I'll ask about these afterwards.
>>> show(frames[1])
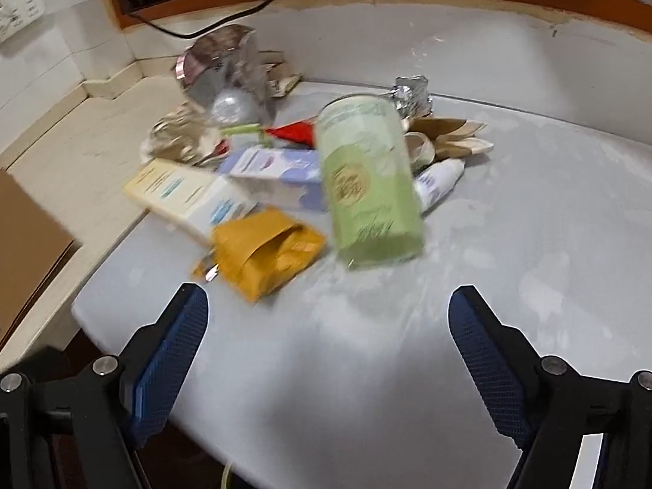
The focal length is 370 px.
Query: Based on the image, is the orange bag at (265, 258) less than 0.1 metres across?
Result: yes
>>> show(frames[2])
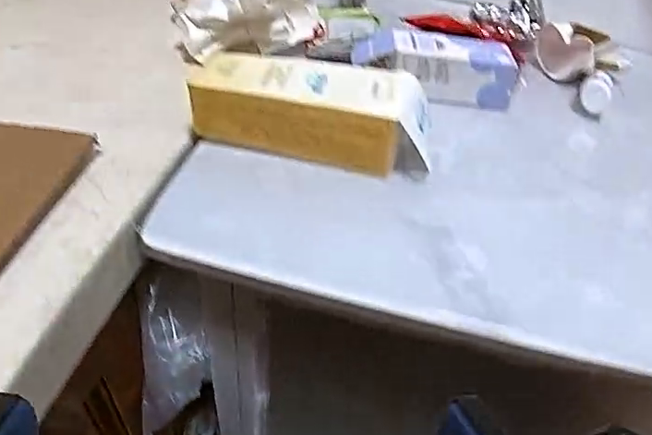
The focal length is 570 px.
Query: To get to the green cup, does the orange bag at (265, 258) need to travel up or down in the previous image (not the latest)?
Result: up
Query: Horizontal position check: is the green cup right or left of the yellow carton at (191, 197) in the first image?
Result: right
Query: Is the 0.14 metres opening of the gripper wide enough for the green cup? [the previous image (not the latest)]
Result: yes
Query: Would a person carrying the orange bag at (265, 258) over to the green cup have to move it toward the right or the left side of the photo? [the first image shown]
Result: right
